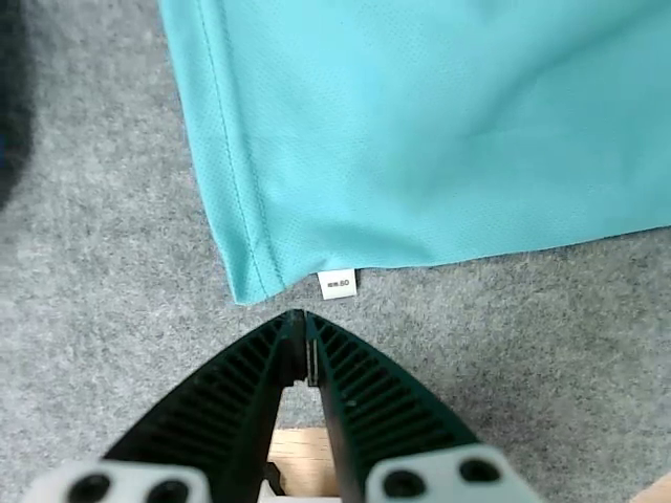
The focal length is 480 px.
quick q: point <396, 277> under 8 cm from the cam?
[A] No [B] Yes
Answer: A
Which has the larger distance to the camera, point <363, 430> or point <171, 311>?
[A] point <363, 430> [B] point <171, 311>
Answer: B
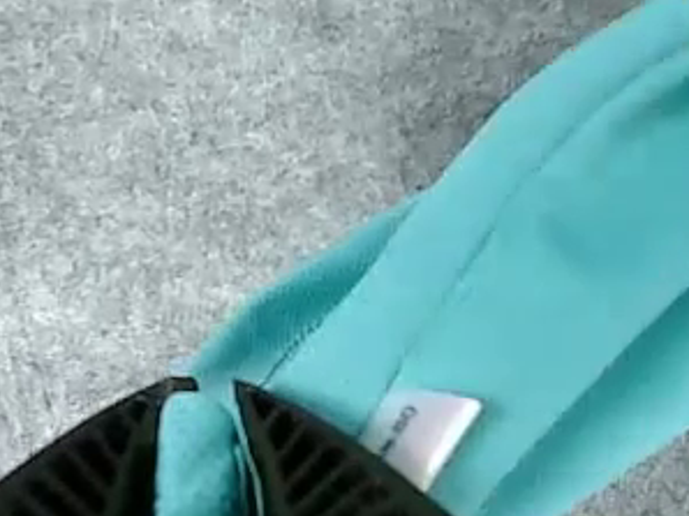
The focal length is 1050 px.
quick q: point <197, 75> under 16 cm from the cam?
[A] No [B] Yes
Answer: A
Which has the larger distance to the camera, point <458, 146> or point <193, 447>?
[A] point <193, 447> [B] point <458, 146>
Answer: B
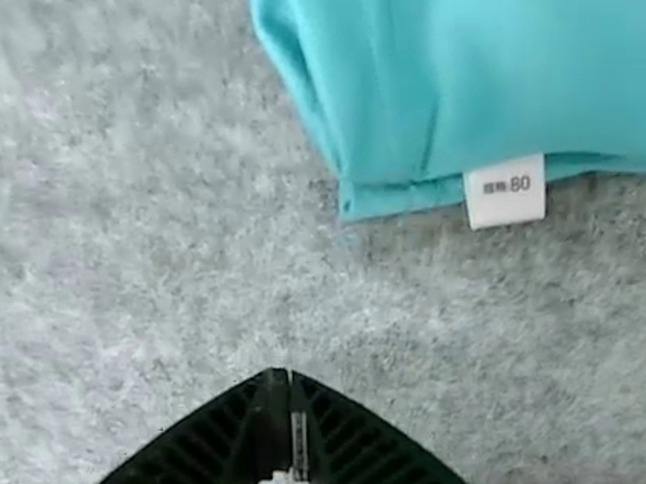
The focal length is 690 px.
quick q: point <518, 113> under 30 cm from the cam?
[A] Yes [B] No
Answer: A
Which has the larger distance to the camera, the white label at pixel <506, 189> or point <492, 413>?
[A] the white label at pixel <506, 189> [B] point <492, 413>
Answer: B
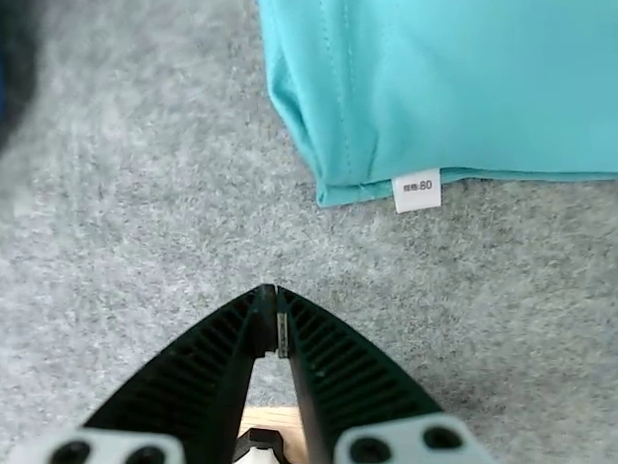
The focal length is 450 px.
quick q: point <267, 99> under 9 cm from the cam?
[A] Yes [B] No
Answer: B
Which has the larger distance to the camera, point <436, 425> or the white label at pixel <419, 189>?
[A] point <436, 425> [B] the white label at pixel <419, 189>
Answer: B
